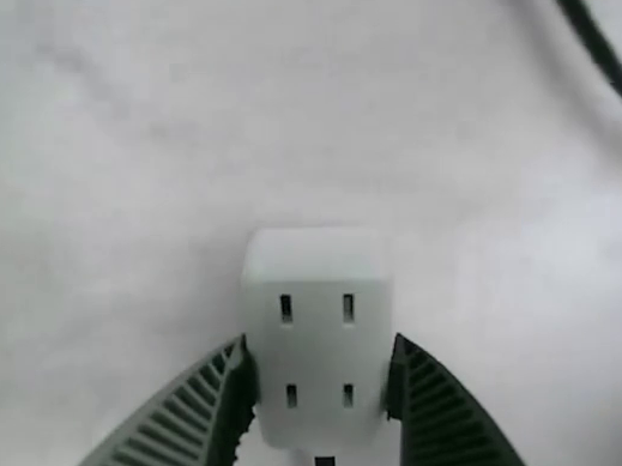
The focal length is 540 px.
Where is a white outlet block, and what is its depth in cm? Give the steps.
Pixel: (316, 282)
Endpoints: (248, 344), (393, 337)
Size in the image = sqrt((393 - 248)**2 + (344 - 337)**2) = 145 px
Real size ~ 2.8 cm
Distance = focal length * real size / size in the image = 540 * 2.8 / 145 = 10.4 cm
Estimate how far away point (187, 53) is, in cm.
8.4
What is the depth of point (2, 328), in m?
0.118
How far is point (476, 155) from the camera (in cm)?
9.5
